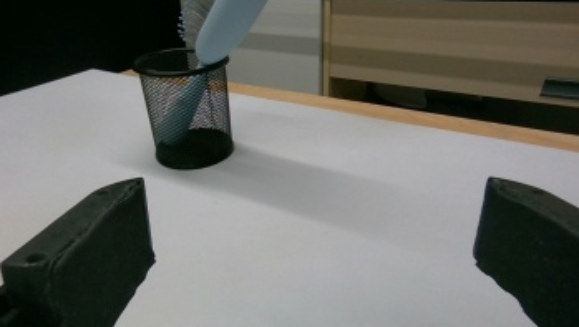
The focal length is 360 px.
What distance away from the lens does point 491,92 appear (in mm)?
1315

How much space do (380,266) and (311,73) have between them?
1.43m

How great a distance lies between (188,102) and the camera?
1.050ft

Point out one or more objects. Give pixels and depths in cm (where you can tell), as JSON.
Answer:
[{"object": "light blue hairbrush", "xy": [229, 9], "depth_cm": 26.5}, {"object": "black mesh cup", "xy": [188, 108]}]

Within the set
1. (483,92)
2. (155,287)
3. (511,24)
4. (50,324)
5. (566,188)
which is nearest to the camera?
(50,324)

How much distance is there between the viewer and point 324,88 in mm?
1596

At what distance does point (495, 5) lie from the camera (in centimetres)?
118.2

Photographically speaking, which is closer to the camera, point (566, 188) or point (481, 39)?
point (566, 188)

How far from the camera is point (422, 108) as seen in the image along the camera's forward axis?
1.88 meters

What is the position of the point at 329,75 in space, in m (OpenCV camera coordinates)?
(0.173, -0.383, 1.582)

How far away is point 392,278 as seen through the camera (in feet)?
0.75

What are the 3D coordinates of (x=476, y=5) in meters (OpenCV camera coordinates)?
(0.618, -0.520, 1.203)

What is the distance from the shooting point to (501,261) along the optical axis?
85mm

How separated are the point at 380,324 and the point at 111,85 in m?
0.57

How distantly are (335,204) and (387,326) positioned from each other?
11.4 cm

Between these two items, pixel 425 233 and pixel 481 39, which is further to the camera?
pixel 481 39

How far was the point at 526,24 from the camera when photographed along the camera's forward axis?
1167 mm

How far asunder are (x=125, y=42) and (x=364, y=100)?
1238 millimetres
